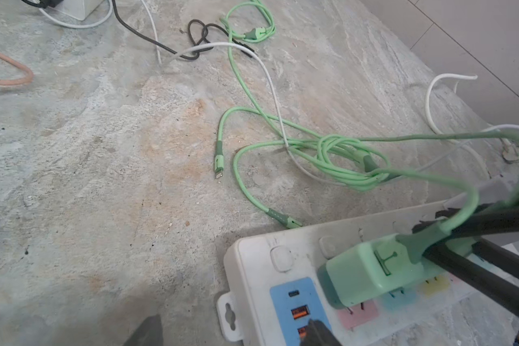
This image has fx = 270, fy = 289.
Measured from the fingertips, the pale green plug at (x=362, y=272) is 96mm away.
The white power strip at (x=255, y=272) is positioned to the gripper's right.
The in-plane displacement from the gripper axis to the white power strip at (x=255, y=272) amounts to 15mm to the right and 41mm down.
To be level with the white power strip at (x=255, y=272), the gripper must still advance 65mm.
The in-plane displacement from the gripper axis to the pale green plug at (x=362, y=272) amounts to 75mm to the right and 29mm down.
